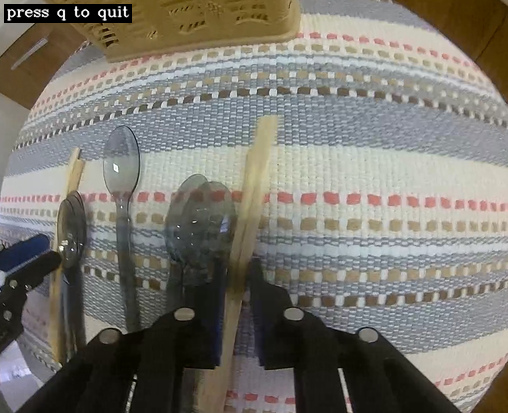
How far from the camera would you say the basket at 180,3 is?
11.6 cm
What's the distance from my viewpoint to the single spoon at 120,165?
15.3 cm
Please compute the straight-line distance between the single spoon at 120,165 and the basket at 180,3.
12.4 cm
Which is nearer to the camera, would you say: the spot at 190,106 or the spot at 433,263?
the spot at 433,263
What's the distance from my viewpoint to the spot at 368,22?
14.3 cm
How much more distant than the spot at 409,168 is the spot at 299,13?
2.5 cm
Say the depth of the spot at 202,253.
13.7 cm
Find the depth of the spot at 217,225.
13.8 cm
